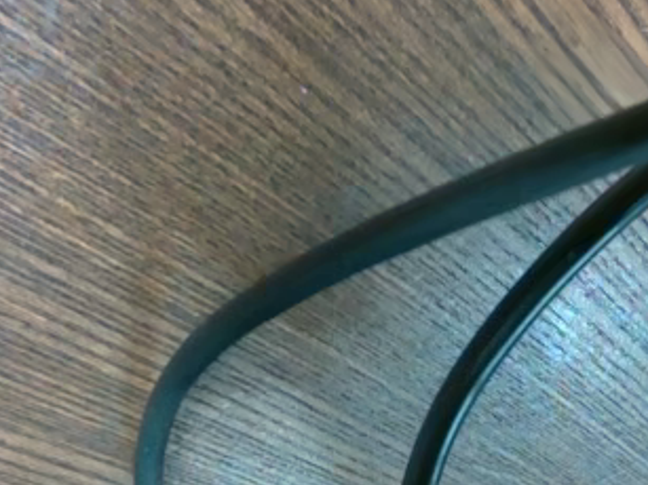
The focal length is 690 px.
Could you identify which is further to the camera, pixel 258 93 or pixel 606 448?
pixel 606 448

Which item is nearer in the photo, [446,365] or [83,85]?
[83,85]

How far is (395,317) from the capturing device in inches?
4.12

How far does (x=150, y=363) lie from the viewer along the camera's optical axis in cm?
10.0

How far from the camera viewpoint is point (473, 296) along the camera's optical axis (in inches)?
4.18

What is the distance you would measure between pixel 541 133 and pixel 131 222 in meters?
0.057

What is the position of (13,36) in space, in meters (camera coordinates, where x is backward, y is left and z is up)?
(-0.079, 0.033, 0.022)

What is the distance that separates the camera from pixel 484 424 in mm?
119

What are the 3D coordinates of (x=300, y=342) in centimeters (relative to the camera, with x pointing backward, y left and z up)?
(-10.3, 0.3, -1.5)

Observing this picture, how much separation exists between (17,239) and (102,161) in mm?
14

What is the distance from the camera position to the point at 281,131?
0.089 m

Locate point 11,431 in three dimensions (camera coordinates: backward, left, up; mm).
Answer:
(-100, 44, -27)

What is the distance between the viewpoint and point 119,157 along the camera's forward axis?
0.086 metres

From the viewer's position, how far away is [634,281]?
0.366 feet

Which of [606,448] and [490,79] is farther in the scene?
[606,448]

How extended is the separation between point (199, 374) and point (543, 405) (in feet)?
0.203

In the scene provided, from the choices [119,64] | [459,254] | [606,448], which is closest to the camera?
[119,64]

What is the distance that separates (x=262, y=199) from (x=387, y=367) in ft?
0.116

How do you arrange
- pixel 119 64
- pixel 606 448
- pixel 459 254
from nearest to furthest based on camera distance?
pixel 119 64 → pixel 459 254 → pixel 606 448

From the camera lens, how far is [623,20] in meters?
0.091

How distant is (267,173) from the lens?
0.298 feet

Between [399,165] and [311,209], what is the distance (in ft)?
0.044

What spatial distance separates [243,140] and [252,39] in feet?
0.040
